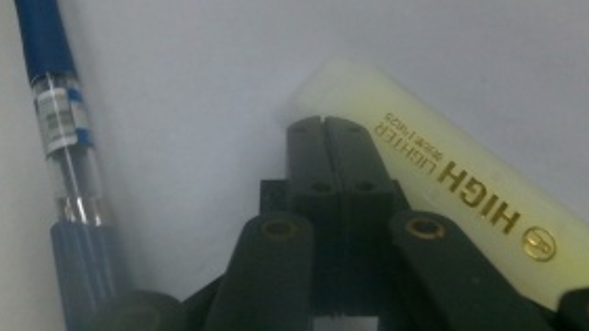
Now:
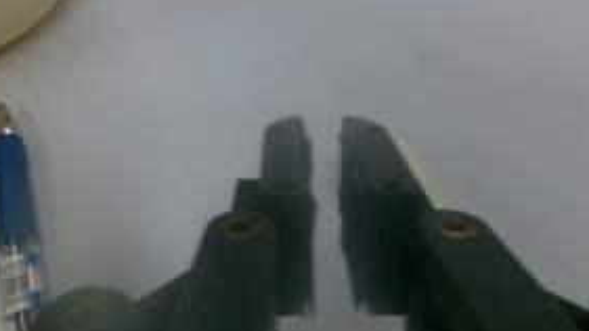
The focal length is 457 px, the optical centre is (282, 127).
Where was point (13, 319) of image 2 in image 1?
[58, 158]
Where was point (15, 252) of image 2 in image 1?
[52, 87]
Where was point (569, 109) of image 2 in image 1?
out of view
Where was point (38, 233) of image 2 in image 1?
[76, 73]
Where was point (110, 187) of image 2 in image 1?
[152, 28]
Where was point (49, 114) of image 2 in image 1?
out of view
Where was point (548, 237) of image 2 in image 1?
out of view
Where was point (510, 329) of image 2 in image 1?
on the gripper
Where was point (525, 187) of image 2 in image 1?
out of view
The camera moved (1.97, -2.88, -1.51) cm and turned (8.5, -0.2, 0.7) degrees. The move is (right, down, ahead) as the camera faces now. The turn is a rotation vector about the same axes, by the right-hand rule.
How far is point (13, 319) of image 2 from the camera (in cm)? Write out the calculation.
In image 1: (58, 158)
Lens distortion: small
Without the rotation = (58, 158) rotated by (-8.5, 0.2, -0.7) degrees = (56, 230)
Shift in y = 230 − 319 = -89 px
Pixels from centre = 230 − 127 = 103 px
Depth = (focal length × move down − pixels from centre × move ahead) / shift = (457 × (-2.88) − 103 × (-1.51)) / (-89) = (-1316.16 − (-155.53)) / (-89) = -1160.63 / (-89) = 13.0 cm
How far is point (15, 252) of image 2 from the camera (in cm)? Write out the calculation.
In image 1: (52, 87)
Lens distortion: small
Without the rotation = (52, 87) rotated by (-8.5, 0.2, -0.7) degrees = (54, 158)
Shift in y = 158 − 252 = -94 px
Pixels from centre = 158 − 127 = 31 px
Depth = (focal length × move down − pixels from centre × move ahead) / shift = (457 × (-2.88) − 31 × (-1.51)) / (-94) = (-1316.16 − (-46.81)) / (-94) = -1269.35 / (-94) = 13.5 cm
